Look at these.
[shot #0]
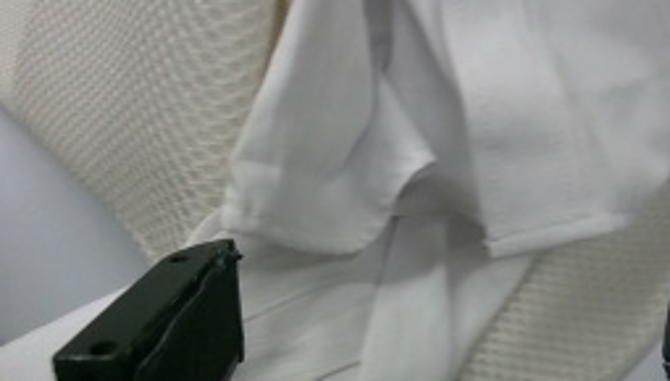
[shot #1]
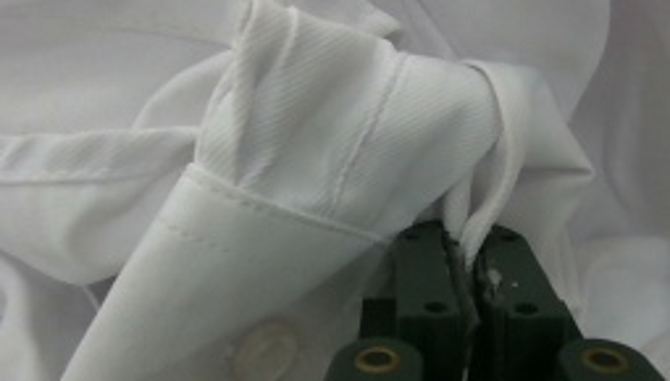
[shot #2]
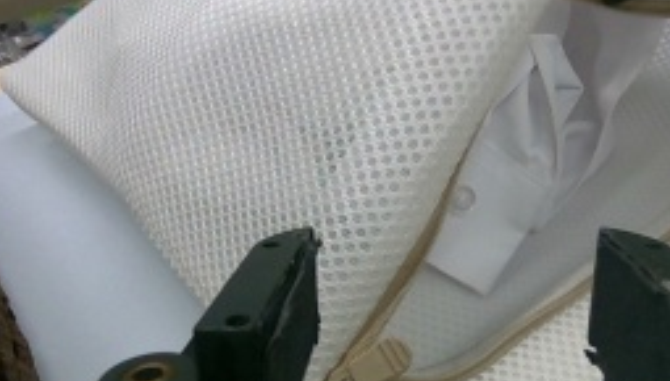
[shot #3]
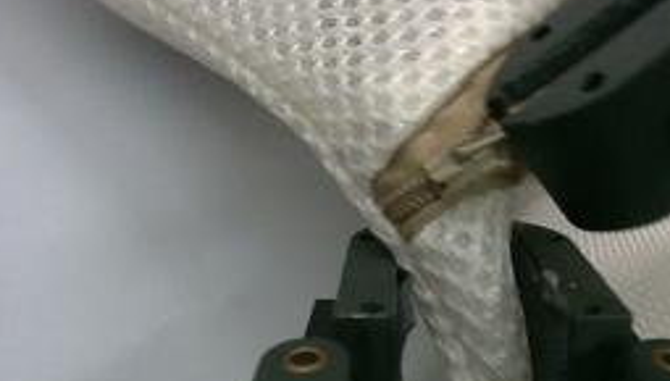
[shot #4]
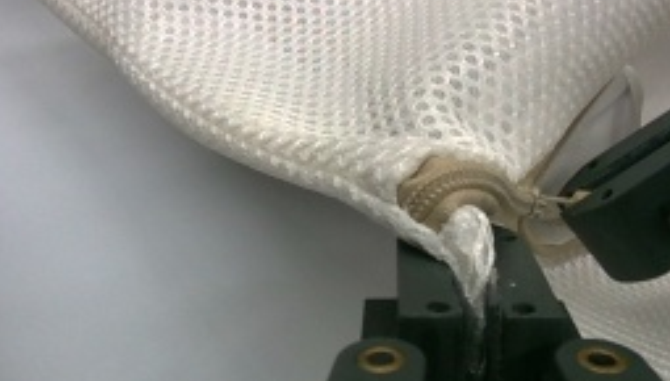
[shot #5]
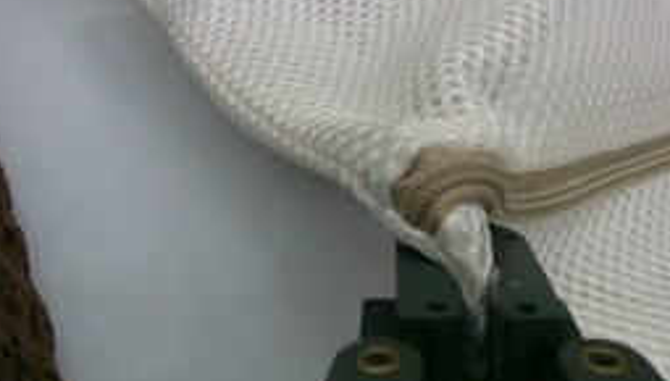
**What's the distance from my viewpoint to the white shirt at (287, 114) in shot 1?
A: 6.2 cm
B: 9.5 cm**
B

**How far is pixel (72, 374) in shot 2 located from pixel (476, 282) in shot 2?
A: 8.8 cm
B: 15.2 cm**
B

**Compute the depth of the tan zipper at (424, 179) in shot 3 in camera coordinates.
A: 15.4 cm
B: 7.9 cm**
B

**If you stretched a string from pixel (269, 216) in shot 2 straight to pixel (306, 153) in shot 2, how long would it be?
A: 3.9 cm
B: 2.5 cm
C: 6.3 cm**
B

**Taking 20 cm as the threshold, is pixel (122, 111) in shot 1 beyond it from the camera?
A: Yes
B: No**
B

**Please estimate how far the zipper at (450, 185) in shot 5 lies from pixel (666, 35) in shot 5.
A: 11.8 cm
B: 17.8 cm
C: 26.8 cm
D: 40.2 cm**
A

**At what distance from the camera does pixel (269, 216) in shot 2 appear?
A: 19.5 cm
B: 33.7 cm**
A

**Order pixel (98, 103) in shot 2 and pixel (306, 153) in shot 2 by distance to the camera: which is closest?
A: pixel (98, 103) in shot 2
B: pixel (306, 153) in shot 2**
B

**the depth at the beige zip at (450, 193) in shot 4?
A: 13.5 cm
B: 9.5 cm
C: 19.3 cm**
B

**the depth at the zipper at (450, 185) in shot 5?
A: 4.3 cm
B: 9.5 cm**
B

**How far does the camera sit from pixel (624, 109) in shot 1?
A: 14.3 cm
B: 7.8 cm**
A

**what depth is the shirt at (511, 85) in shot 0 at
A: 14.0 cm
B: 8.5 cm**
A

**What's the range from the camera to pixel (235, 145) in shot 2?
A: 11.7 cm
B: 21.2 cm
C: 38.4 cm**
B

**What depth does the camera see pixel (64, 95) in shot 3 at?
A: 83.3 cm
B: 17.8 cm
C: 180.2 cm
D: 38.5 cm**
B

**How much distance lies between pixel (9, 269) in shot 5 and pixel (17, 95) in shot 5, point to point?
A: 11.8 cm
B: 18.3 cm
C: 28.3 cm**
A

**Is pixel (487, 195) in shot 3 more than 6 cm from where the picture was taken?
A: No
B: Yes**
B

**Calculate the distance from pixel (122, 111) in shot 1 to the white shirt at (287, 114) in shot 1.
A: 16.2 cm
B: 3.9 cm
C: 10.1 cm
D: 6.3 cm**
D

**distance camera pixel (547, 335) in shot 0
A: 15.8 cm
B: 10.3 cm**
A

